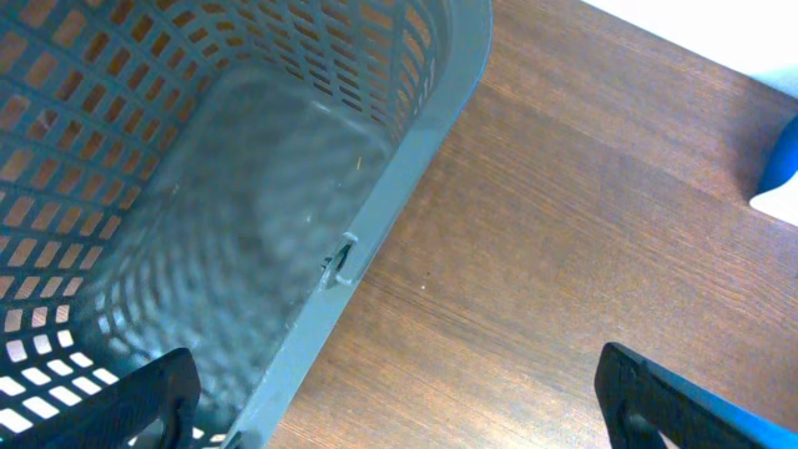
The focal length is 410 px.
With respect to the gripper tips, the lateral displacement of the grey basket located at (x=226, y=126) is 7.7 inches to the left.
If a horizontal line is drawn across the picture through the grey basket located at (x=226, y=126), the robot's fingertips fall below it.
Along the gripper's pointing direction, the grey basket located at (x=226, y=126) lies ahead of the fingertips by 15.1 inches.
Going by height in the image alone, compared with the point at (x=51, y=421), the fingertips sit higher.
